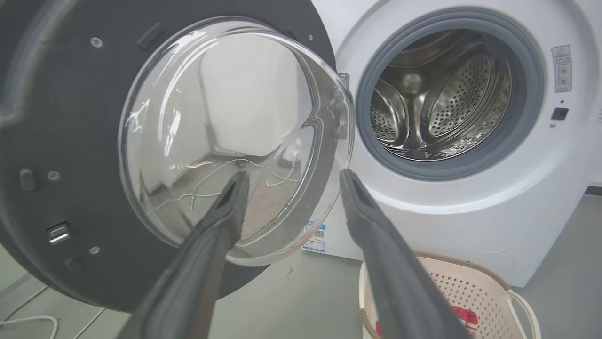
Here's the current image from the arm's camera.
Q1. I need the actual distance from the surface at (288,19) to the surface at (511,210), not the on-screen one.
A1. 59.7 cm

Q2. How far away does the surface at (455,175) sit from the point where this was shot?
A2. 51.3 cm

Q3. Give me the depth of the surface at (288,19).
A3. 30.7 cm

